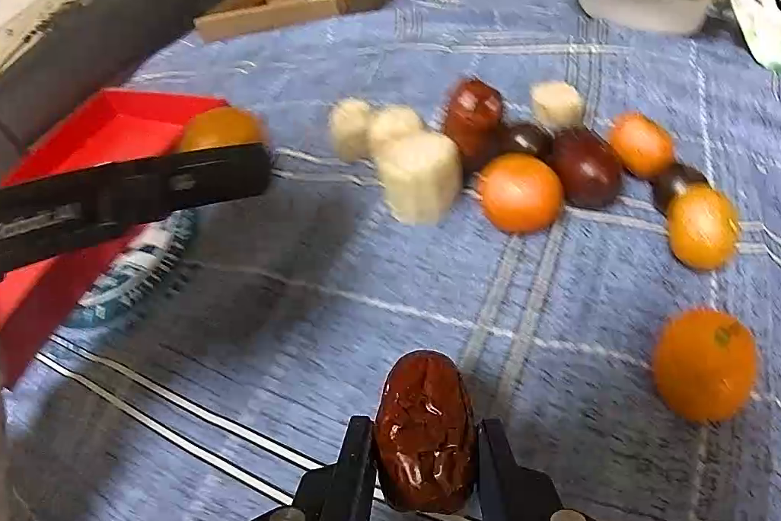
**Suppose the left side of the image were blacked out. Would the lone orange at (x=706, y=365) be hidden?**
no

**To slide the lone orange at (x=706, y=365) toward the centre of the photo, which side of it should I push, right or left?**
right

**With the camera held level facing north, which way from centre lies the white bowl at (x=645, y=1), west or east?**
east

